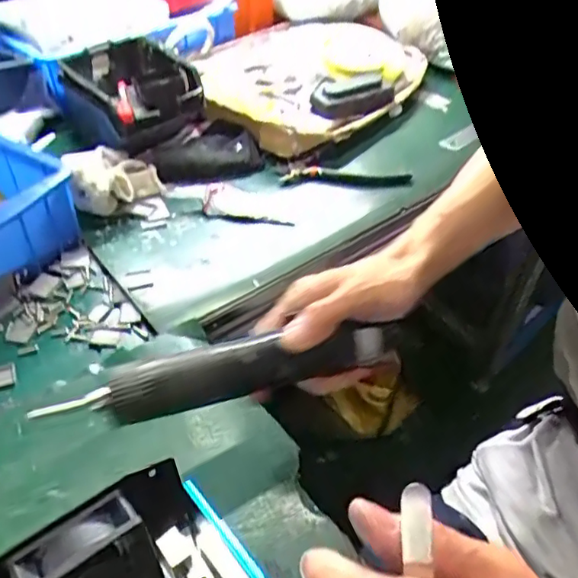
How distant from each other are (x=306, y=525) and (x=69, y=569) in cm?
15.3

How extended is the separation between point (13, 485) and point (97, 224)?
0.885 feet

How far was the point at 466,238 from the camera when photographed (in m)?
0.44

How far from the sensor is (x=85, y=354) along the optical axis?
1.484 feet

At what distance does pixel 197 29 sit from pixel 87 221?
30.0 cm

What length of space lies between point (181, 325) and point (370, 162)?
29.4 cm

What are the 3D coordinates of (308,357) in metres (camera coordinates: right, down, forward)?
(0.012, 0.043, 0.354)

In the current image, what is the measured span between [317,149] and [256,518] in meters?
0.41

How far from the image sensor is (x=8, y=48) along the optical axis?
591 millimetres

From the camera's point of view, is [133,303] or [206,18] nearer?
[133,303]

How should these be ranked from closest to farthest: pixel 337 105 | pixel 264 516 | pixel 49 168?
pixel 264 516 < pixel 49 168 < pixel 337 105

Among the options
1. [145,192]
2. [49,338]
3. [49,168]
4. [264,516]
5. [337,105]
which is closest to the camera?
[264,516]

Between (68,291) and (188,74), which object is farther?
(188,74)

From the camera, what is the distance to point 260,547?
349 mm

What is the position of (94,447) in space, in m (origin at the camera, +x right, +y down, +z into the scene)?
(-0.136, 0.111, 0.393)

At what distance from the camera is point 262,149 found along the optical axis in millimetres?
622

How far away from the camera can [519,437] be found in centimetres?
49.7

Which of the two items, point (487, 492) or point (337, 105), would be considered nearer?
point (487, 492)

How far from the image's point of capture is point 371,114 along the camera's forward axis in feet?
2.20

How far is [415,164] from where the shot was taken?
61.2 cm

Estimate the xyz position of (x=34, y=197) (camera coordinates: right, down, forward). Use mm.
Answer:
(-212, -76, 468)

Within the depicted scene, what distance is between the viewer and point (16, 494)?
36.8cm

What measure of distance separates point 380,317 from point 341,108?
1.181 feet
